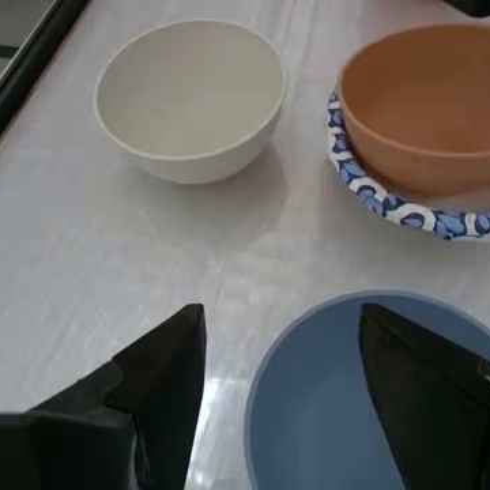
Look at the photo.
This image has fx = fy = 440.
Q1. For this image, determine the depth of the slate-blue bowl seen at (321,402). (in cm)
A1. ~26.8 cm

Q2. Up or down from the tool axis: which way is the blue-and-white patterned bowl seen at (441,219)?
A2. Down

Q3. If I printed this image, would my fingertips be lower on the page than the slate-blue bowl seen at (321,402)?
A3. Nope

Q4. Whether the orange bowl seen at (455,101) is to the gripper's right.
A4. Yep

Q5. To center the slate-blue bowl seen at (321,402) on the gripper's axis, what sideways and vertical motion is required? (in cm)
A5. Right 3.9 cm; down 12.4 cm

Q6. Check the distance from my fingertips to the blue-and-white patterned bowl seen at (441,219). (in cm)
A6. ~20.8 cm

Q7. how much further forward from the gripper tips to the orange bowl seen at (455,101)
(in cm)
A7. ~27.5 cm

